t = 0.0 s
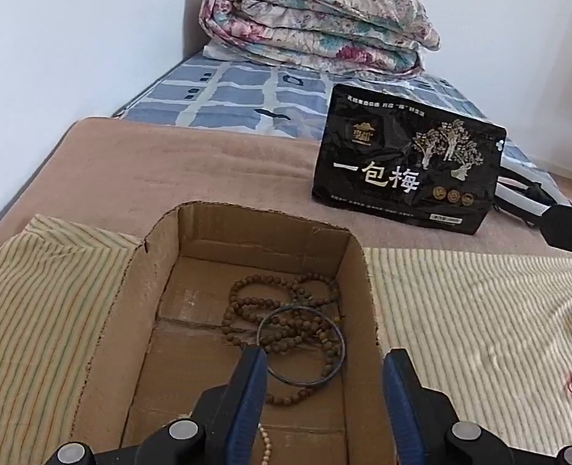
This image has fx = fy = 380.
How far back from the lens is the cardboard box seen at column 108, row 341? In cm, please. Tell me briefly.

21.5 centimeters from the camera.

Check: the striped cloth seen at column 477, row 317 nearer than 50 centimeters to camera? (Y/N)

Y

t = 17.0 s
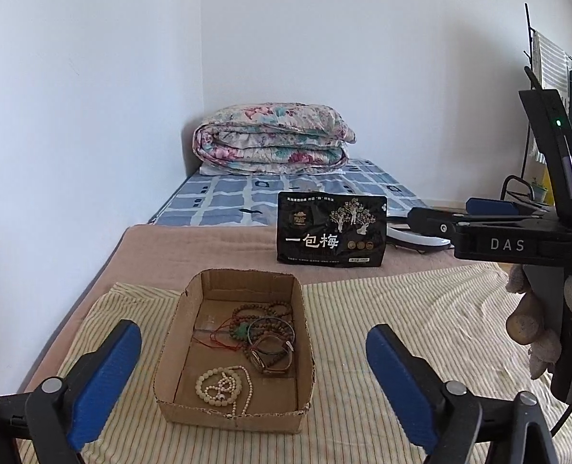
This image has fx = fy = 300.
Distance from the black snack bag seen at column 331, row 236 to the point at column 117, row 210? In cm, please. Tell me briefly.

Straight line: 51.9 centimeters.

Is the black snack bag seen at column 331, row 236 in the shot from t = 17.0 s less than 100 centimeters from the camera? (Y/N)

Y

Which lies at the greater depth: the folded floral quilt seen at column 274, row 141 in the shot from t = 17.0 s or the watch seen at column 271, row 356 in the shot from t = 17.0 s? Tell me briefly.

Farther: the folded floral quilt

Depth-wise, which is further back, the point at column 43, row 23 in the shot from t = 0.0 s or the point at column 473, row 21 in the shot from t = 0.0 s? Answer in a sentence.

My answer is the point at column 473, row 21 in the shot from t = 0.0 s.

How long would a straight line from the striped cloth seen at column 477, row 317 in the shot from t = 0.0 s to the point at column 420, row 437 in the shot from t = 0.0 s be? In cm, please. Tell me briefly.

Roughly 33.2 centimeters.

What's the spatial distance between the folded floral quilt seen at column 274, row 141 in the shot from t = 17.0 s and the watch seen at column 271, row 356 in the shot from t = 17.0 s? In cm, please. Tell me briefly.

Roughly 108.3 centimeters.

